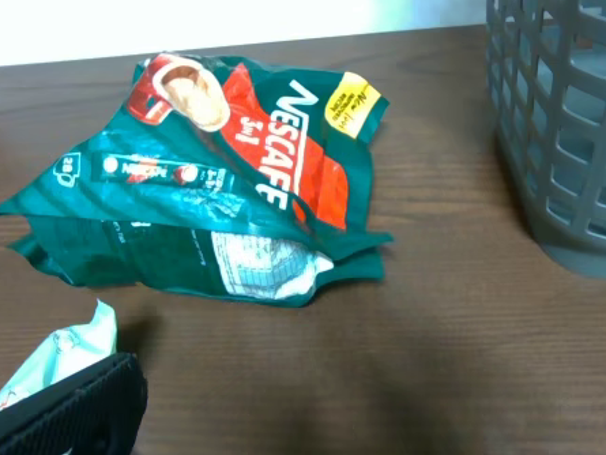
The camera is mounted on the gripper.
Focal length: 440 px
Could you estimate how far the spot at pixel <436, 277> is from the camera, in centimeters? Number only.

28.0

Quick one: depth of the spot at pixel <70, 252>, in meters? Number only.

0.277

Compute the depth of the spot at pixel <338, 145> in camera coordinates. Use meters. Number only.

0.341

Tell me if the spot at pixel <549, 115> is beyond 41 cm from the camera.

no

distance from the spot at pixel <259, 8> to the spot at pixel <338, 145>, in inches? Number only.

12.6

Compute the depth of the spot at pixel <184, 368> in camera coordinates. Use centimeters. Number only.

26.6

